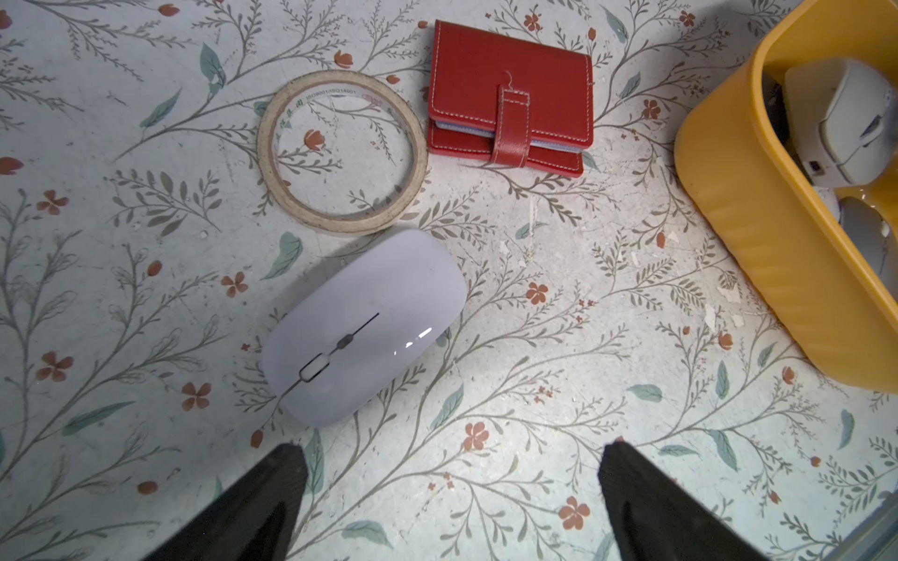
Planning a pinch grasp on the white mouse @ [366, 324]: how wide is it? Reply in plain English. -> My estimate is 5.6 cm.
How far back from the lens is the yellow storage box @ [762, 207]? Reply in plain English. -> Looks like 18.6 cm.
From the yellow storage box @ [762, 207], how far is the white mouse @ [366, 324]? Reply in plain English. -> Just about 23.6 cm.
